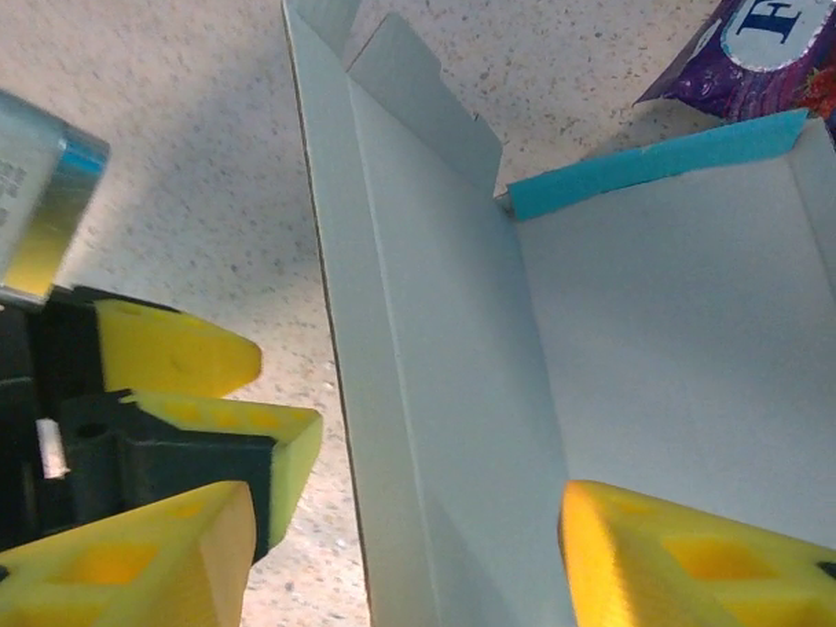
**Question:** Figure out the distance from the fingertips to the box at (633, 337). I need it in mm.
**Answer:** 200 mm

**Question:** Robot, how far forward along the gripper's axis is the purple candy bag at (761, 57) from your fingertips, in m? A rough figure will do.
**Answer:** 0.18 m

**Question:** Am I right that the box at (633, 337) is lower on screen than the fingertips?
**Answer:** no

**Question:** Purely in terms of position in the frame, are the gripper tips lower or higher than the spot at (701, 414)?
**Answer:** lower

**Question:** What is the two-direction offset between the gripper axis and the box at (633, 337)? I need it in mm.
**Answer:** 111 mm right and 54 mm down

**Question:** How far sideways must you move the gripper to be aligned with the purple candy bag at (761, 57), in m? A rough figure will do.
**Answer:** 0.15 m right

